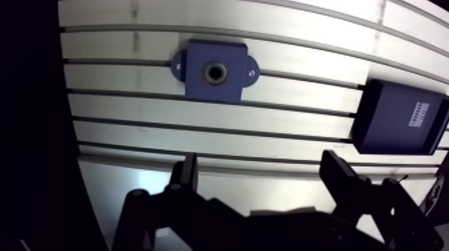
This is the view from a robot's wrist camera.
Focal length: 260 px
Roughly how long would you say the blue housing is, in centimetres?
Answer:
12.0
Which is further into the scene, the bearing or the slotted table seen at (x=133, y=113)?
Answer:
slotted table
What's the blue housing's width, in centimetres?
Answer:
7.8
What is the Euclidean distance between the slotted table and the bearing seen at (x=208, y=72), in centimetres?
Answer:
14.0
